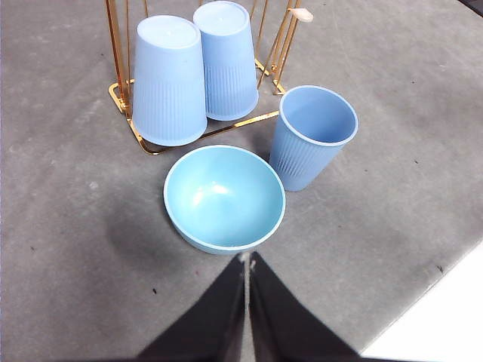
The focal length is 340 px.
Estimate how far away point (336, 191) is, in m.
0.439
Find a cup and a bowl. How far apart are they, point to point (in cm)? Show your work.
Cup: pixel (318, 122), depth ≈ 39.6 cm
Bowl: pixel (225, 195), depth ≈ 38.8 cm
Offset in the image plane ≈ 13.6 cm
Depth offset = 39.6 − 38.8 = 0.8 cm
Total distance = √(offset in the image plane² + depth offset²) = √(13.6² + 0.8²) = 13.6 cm
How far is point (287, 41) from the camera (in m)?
0.474
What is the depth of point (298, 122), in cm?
40.2
